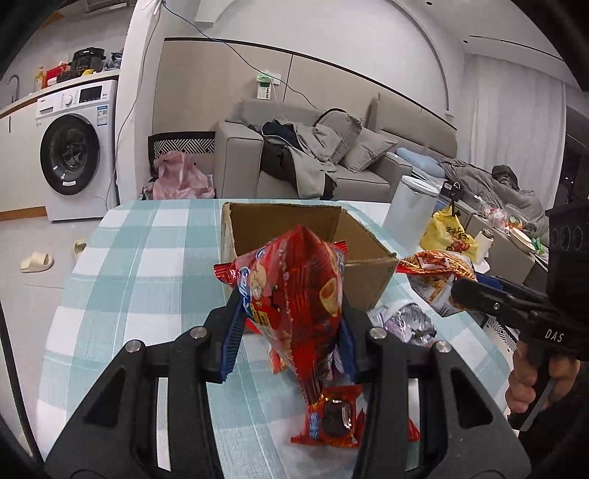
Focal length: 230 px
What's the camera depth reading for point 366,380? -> Looking through the camera, point 366,380 is about 6.4 cm away.
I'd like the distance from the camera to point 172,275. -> From the lens, point 172,275 is about 41.6 cm away.
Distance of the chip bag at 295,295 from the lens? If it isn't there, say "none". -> The distance from the camera to the chip bag at 295,295 is 8.3 cm.
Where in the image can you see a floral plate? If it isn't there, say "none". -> none
